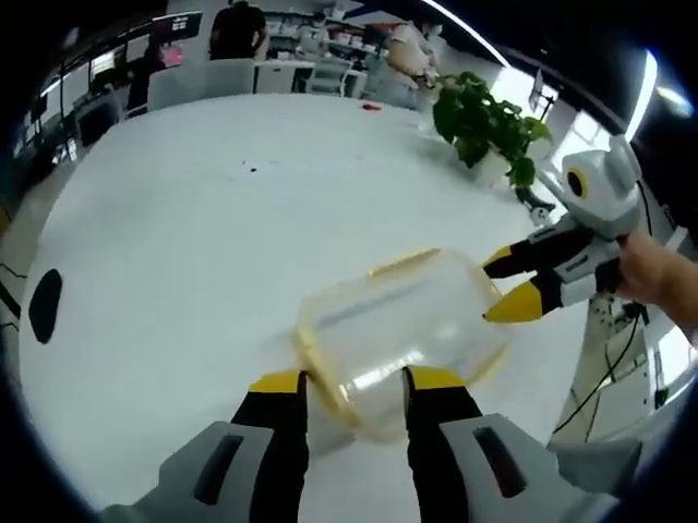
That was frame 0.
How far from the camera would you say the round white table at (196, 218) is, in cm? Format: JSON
{"result_cm": 23}
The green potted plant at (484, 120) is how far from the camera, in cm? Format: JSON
{"result_cm": 41}
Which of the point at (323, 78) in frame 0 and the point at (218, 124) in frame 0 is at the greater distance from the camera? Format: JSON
{"result": "point at (323, 78) in frame 0"}
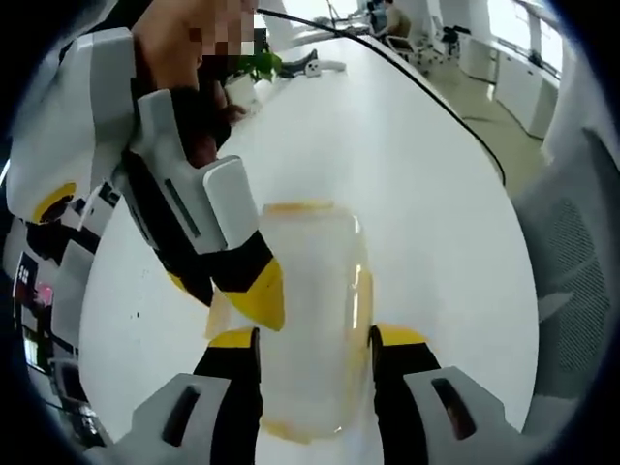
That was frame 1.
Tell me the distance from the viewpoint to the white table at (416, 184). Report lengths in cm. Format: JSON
{"result_cm": 23}
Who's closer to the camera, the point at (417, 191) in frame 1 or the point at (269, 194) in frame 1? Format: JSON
{"result": "point at (417, 191) in frame 1"}
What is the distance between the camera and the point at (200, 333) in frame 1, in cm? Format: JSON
{"result_cm": 21}
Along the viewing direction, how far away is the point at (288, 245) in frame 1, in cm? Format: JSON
{"result_cm": 24}
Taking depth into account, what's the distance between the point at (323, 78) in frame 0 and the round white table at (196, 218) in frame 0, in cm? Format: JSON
{"result_cm": 285}
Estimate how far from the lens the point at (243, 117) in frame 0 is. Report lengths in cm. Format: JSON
{"result_cm": 46}
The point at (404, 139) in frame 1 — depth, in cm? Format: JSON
{"result_cm": 28}
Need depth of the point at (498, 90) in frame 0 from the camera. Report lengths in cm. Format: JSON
{"result_cm": 317}
